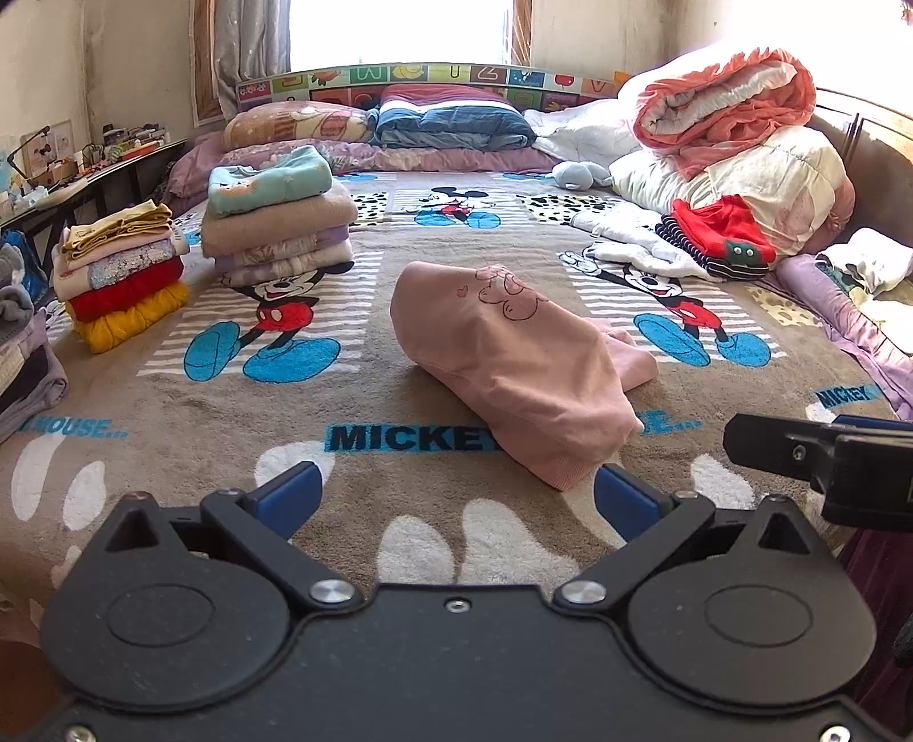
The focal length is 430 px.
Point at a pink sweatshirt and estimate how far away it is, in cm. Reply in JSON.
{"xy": [543, 374], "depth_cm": 36.7}
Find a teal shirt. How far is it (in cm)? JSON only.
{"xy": [239, 189], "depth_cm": 52.9}
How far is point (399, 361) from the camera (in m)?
0.470
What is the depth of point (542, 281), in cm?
64.8
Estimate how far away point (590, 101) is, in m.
1.650
